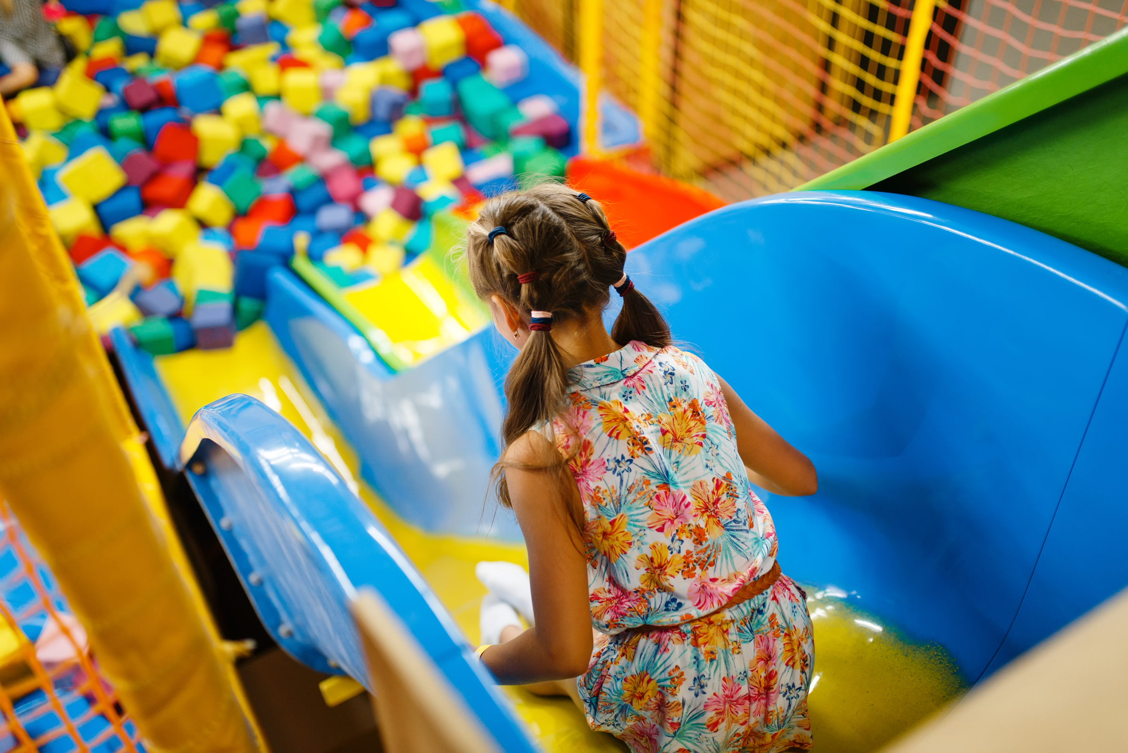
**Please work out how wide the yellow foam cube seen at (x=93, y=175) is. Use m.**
Around 0.16 m across.

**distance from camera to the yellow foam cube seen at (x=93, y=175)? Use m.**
Somewhere near 2.59 m.

